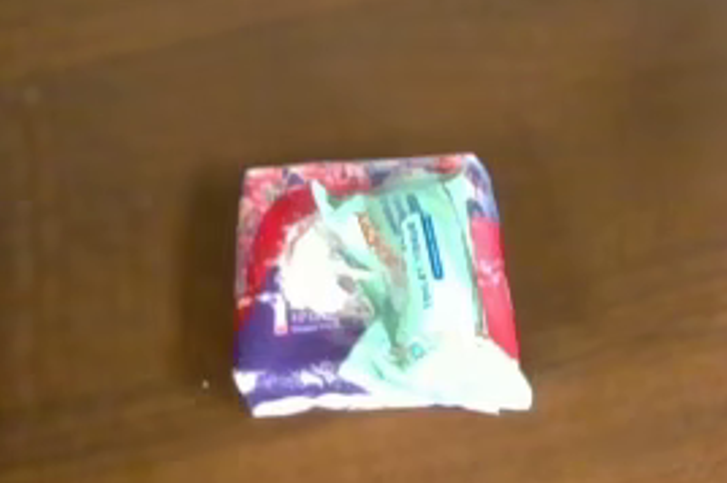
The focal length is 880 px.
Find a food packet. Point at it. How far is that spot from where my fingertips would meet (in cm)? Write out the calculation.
Where the fingertips would meet: pixel (319, 482), depth ≈ 9.5 cm
Food packet: pixel (375, 329), depth ≈ 39.4 cm
Forward = object depth − fingertip depth = 39.4 − 9.5 = 29.9 cm
Right of the fingertips ≈ 2.2 cm
Down from the fingertips ≈ 3.7 cm
Total distance = √(forward² + right² + down²) = √(29.9² + 2.2² + 3.7²) = 30.2 cm
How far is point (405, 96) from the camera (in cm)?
54.8
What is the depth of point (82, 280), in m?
0.509
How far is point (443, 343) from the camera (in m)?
0.371
